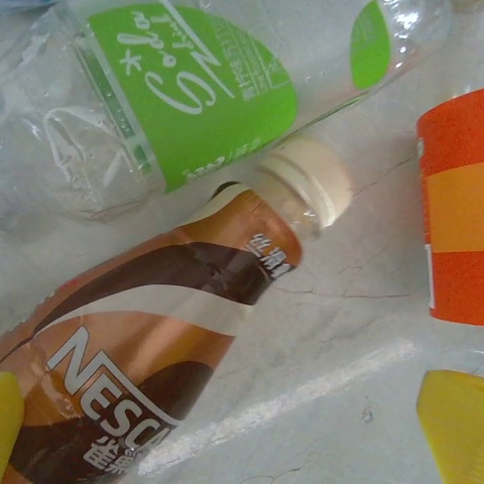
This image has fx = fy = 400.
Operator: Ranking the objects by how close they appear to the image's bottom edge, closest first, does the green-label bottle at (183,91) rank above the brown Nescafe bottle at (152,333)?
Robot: no
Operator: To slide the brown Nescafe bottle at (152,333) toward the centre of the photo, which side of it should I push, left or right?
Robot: left
